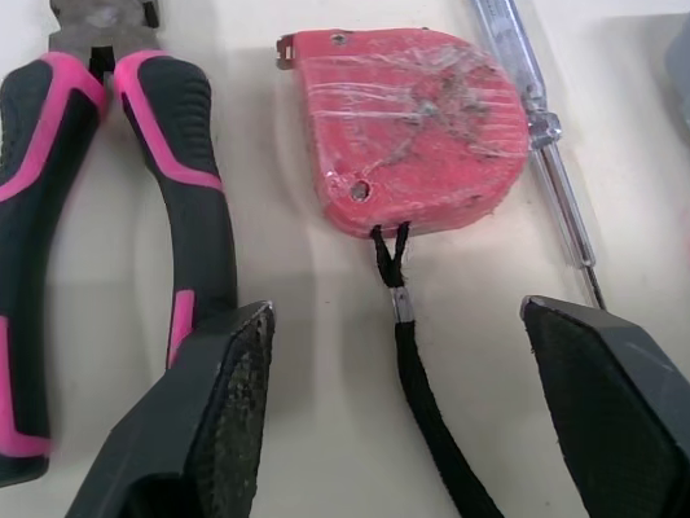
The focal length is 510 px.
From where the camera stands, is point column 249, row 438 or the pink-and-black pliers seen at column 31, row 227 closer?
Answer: point column 249, row 438
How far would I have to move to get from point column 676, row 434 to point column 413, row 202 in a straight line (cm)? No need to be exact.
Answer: ~7cm
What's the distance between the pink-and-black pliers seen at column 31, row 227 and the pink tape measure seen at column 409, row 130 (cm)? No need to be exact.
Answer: ~9cm
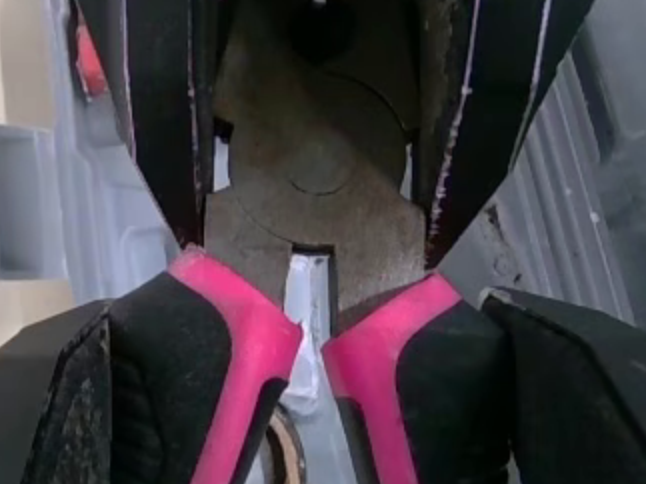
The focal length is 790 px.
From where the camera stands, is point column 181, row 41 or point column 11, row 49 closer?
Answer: point column 181, row 41
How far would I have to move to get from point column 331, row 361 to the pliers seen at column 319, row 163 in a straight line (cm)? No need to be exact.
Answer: ~2cm
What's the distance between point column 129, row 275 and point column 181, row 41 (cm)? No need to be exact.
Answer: ~13cm
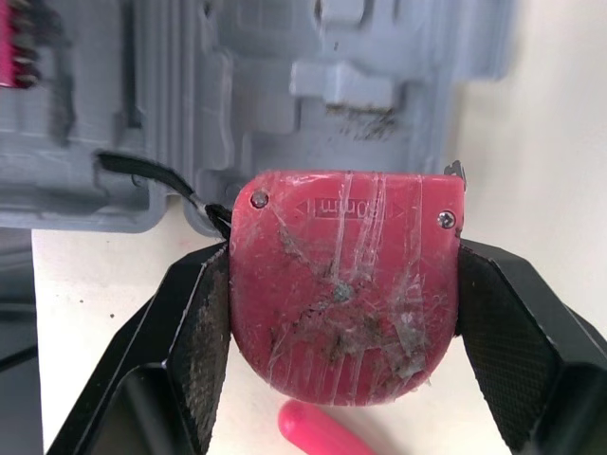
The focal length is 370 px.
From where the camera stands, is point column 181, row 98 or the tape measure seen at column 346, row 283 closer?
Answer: the tape measure seen at column 346, row 283
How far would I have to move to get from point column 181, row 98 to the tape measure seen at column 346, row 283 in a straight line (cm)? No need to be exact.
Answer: ~13cm
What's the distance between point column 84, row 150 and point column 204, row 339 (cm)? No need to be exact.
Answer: ~15cm
